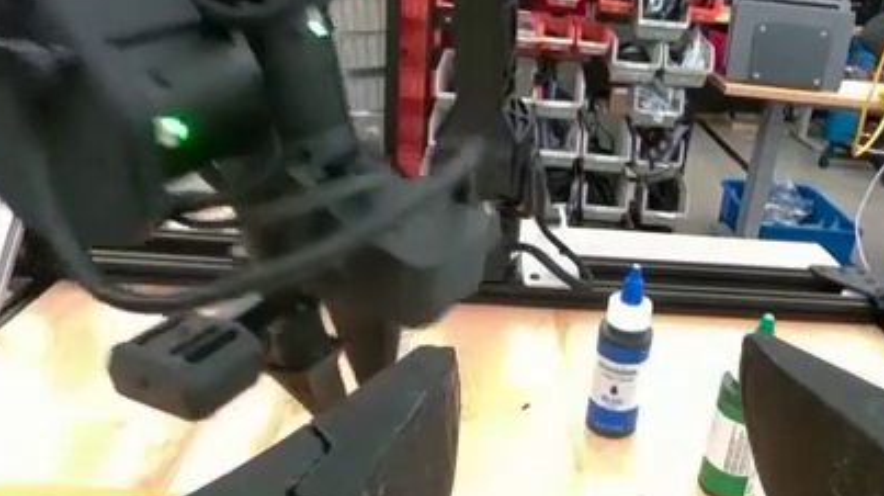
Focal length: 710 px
Query: What distance is the bottle at pixel (626, 328) from the camera at (cm)? Format: JSON
Result: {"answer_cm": 43.2}
Query: What gripper opening do I need for the bottle at pixel (626, 328) (cm)? Format: JSON
Result: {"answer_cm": 3.3}
